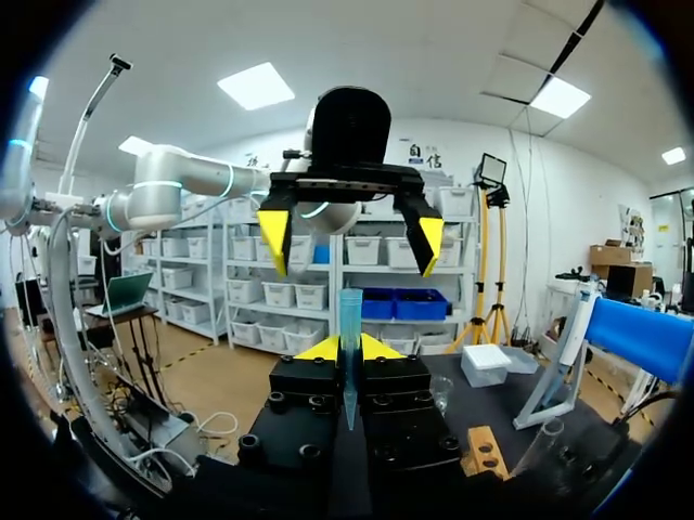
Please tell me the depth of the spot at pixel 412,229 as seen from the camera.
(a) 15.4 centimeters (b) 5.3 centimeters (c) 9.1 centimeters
(a)
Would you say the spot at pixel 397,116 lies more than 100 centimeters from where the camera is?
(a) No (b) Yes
(b)
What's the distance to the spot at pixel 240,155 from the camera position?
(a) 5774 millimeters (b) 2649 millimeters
(b)
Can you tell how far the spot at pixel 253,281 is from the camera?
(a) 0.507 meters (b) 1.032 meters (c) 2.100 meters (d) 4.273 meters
(c)
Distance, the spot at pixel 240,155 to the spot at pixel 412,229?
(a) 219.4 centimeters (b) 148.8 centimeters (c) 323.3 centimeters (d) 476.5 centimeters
(c)
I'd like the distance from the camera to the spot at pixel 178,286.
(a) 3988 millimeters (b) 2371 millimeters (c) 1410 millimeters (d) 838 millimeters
(b)
